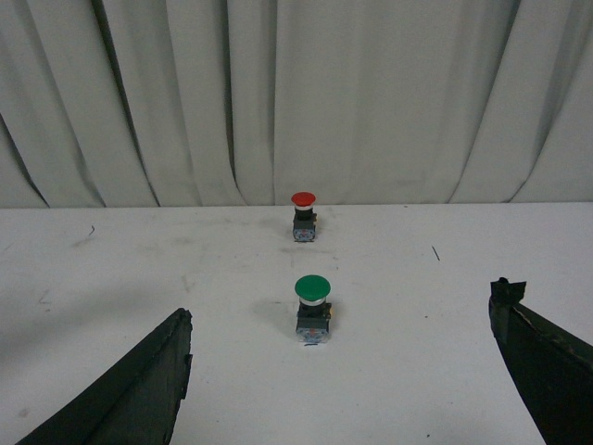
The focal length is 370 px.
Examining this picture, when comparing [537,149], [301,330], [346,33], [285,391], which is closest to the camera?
[285,391]

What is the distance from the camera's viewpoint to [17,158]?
678mm

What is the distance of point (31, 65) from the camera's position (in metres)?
0.566

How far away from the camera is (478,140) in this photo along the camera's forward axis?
0.618 meters

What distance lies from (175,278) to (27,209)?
0.428 metres

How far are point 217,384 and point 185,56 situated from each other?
45.1cm

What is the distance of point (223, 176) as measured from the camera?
0.668 meters

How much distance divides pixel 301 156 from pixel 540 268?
40.8 cm

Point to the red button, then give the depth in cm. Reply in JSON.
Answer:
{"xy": [304, 214], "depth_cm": 58.0}

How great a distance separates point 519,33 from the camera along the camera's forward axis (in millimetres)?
518

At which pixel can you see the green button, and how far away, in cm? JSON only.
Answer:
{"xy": [311, 311], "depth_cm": 39.8}

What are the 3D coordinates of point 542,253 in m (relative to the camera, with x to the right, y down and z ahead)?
(0.380, 0.041, 0.566)

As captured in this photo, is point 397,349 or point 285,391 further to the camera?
point 397,349

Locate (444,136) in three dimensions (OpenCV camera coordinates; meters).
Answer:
(0.249, -0.153, 0.622)

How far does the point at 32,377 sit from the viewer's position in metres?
0.392

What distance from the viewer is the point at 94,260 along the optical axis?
576mm

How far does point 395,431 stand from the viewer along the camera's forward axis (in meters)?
0.334

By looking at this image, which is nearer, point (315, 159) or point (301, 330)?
point (301, 330)

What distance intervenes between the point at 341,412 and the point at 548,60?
1.874 ft
